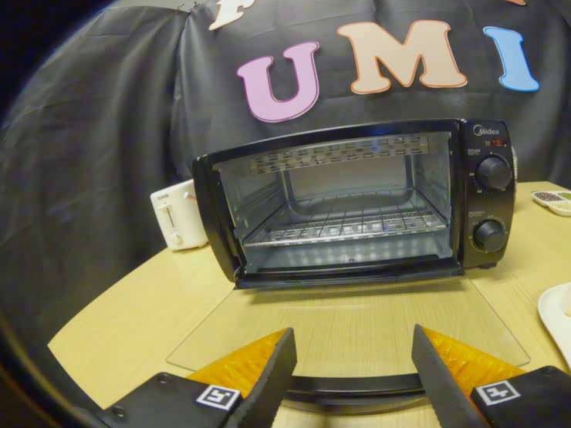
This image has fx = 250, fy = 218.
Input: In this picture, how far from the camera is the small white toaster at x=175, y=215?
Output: 55.4 cm
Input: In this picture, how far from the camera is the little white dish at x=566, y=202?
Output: 29.4 cm
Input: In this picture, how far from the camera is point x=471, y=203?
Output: 20.8 cm
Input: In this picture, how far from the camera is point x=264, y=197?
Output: 38.7 cm
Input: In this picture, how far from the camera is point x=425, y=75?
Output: 54.6 cm
